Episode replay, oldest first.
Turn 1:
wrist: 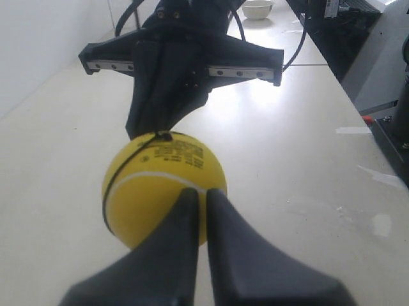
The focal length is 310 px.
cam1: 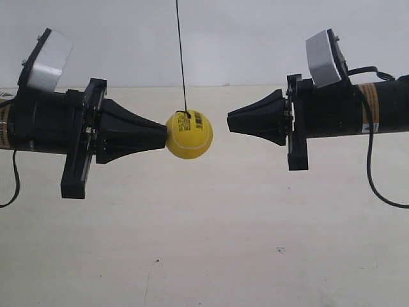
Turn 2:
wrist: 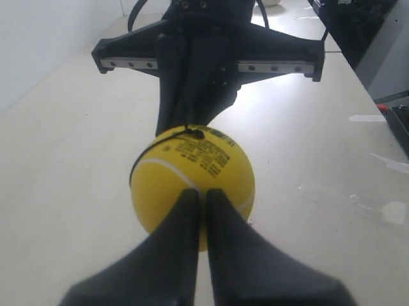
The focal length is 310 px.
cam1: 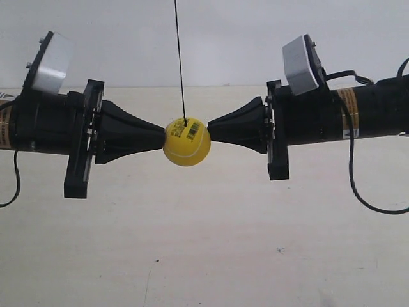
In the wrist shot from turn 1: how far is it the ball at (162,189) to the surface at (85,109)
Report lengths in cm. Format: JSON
{"result_cm": 58.5}
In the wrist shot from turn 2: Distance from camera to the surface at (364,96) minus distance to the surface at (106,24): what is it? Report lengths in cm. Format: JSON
{"result_cm": -45.4}
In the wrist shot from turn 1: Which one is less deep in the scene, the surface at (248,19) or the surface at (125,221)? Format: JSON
{"result": "surface at (125,221)"}
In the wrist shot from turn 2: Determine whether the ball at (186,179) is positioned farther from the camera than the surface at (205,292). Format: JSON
{"result": false}
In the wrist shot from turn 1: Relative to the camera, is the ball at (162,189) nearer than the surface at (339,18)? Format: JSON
{"result": true}
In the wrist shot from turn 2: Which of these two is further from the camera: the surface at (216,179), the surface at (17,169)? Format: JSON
{"result": "surface at (17,169)"}
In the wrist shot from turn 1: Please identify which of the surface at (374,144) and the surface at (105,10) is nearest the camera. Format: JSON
{"result": "surface at (374,144)"}
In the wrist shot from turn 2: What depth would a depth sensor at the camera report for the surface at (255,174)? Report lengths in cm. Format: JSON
{"result_cm": 43.3}
